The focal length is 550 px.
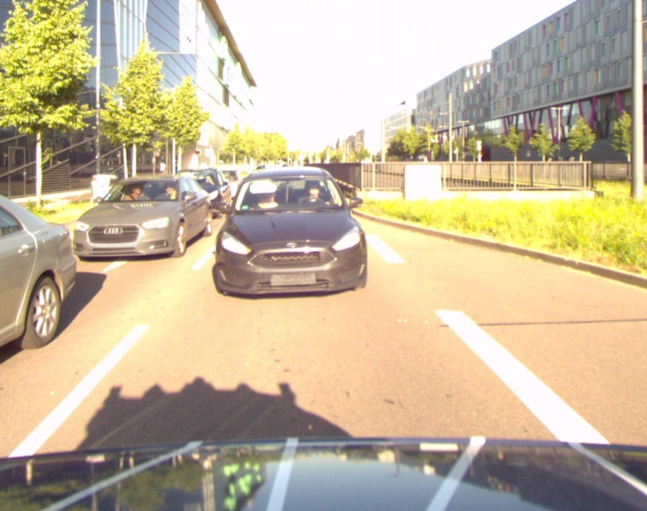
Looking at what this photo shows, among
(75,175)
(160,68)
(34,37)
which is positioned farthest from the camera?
(75,175)

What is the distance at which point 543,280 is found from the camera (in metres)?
7.82

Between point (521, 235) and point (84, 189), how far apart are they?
1006 inches

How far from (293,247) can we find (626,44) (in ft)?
281

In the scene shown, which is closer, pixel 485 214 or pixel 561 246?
pixel 561 246

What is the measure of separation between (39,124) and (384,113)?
54948 mm

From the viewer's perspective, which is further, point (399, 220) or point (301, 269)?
point (399, 220)

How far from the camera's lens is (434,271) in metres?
8.56

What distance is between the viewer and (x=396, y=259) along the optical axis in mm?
9467

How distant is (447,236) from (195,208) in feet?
16.8

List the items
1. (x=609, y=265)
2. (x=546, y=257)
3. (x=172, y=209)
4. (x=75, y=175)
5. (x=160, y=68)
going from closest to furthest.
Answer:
(x=609, y=265)
(x=546, y=257)
(x=172, y=209)
(x=160, y=68)
(x=75, y=175)

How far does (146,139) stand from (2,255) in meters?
21.0

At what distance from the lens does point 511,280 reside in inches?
308

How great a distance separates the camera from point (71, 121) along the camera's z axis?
48.3 feet

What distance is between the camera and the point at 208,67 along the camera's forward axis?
6960 centimetres

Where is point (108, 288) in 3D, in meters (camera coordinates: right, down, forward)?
(-3.06, 0.43, 7.75)

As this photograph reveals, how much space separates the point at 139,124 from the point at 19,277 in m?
20.8

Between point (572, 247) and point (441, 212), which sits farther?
point (441, 212)

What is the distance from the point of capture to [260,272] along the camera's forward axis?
584 cm

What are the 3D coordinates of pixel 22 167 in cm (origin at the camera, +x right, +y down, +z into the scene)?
(-1301, -379, 2259)

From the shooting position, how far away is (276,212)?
838 centimetres

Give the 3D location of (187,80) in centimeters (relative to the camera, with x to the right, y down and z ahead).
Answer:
(-903, -1150, 3430)

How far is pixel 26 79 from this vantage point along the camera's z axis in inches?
575
